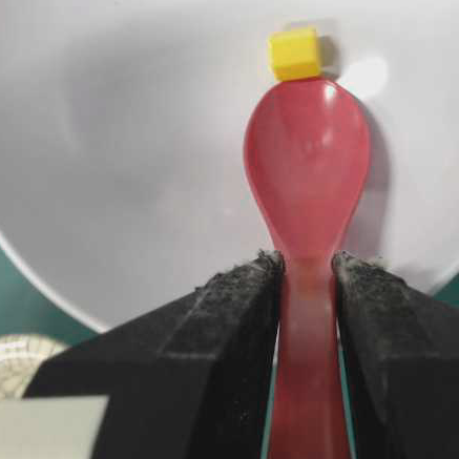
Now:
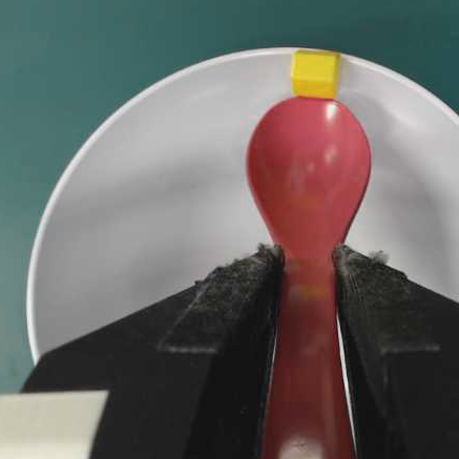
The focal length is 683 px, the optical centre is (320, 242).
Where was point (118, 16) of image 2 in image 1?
out of view
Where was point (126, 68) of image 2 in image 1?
out of view
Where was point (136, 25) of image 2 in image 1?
out of view
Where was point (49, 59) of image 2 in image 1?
out of view
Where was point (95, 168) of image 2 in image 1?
out of view
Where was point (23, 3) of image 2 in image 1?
out of view
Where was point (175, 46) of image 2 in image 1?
out of view
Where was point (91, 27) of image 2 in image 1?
out of view
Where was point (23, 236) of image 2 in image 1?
out of view
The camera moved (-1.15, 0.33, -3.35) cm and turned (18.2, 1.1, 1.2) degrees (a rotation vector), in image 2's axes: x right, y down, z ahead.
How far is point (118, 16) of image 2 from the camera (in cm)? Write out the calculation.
Match in image 1: out of view, so can't triangulate
Estimated depth ~ 32.4 cm
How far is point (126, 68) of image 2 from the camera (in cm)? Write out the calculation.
Match in image 1: out of view, so can't triangulate
Estimated depth ~ 31.5 cm
